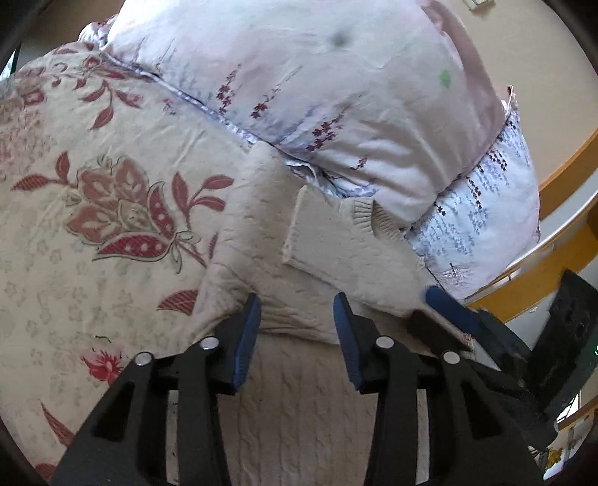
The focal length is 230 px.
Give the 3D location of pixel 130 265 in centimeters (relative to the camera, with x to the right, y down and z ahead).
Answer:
(-8.5, 1.0, 9.4)

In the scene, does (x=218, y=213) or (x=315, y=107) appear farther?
(x=315, y=107)

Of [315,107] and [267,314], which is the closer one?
[267,314]

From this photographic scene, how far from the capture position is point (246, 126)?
8.23 inches

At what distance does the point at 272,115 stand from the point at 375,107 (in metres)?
0.099

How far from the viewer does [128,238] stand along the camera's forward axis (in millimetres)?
100

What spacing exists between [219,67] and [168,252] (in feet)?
0.537

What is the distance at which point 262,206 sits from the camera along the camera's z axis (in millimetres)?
157

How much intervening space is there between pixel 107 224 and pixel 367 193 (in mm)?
259

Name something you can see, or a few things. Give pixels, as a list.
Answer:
- sleeve (321,239)

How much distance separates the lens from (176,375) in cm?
6.2

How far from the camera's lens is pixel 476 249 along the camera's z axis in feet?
1.251

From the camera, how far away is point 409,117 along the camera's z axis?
0.192 meters

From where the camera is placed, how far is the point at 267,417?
98 mm

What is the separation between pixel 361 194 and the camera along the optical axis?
0.266 metres

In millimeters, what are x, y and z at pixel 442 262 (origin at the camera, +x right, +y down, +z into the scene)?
(304, 36, 412)

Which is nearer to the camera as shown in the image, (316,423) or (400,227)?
(316,423)

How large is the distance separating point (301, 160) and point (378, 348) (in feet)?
0.711
